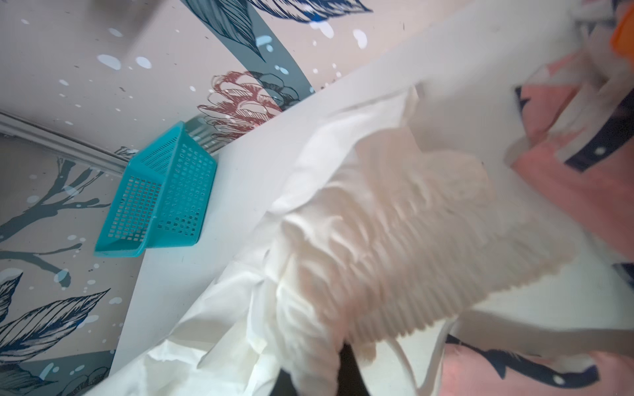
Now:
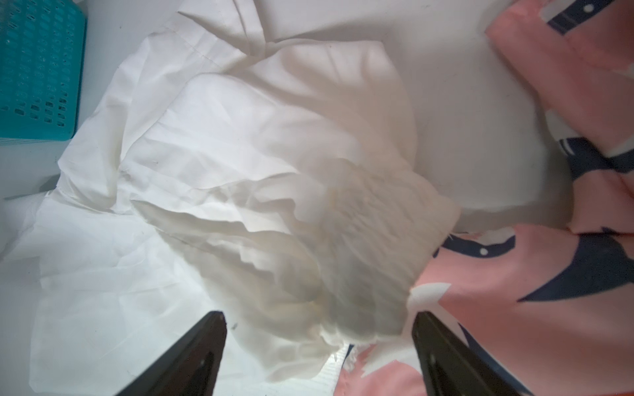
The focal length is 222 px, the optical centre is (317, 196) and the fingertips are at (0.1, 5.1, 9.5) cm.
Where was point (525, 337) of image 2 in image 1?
out of view
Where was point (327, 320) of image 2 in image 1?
out of view
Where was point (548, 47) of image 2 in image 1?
[571, 183]
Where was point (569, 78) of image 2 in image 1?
[602, 209]
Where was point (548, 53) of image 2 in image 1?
[573, 188]
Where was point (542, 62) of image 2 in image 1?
[570, 195]
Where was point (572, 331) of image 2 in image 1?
out of view
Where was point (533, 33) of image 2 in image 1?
[553, 171]
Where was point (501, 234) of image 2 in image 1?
[578, 362]
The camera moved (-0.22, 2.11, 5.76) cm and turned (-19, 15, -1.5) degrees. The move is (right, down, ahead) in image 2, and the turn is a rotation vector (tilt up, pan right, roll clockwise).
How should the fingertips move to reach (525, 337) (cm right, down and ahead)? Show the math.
Same point in image 1: out of view, so can't triangulate
Depth by eye ≈ 12.1 cm
Right of the camera ≈ 11.3 cm
Down from the camera ≈ 7.2 cm
From the fingertips = (right, down, depth) - fingertips = (11.3, 7.2, 12.1) - (0.1, 5.1, 9.5) = (11.2, 2.1, 2.6) cm
Between the fingers? no
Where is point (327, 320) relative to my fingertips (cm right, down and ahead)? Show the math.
Same point in image 1: out of view, so can't triangulate
Depth by eye ≈ 11.6 cm
Right of the camera ≈ 0.5 cm
Down from the camera ≈ 6.1 cm
From the fingertips = (right, down, depth) - fingertips = (0.5, 6.1, 11.6) - (0.1, 5.1, 9.5) = (0.4, 1.0, 2.1) cm
Between the fingers? no
